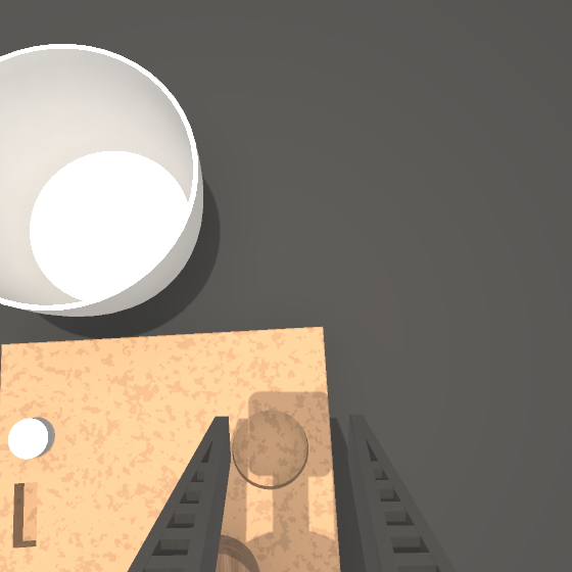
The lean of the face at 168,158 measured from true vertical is 16°.
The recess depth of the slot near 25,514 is 10 mm.
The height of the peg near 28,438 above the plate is 7 mm.
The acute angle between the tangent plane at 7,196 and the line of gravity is 14°.
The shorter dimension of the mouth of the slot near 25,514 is 10 mm.
